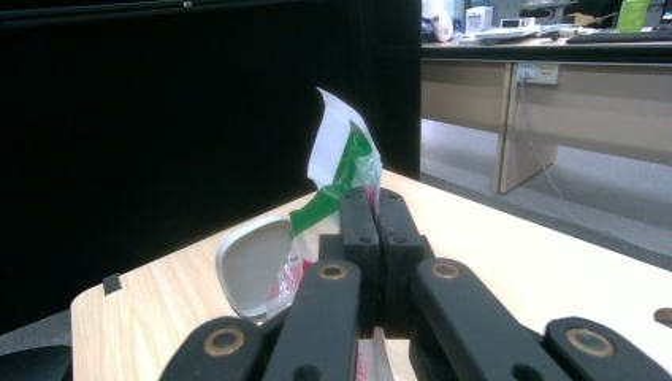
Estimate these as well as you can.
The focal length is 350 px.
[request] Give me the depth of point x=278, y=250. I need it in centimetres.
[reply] 28.3 cm
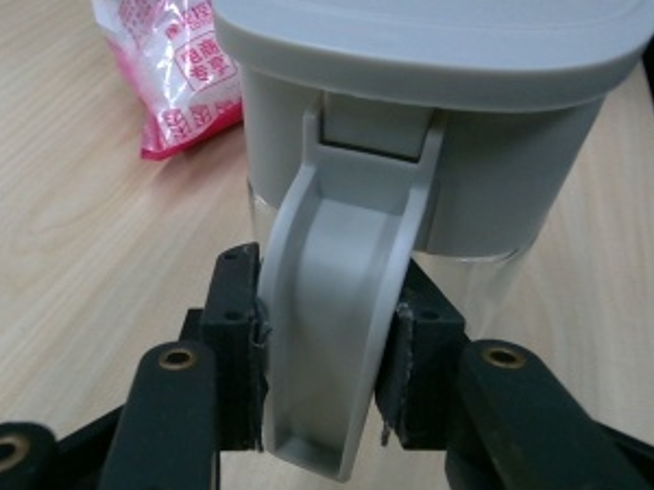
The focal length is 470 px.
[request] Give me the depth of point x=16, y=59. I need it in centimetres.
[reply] 30.7 cm
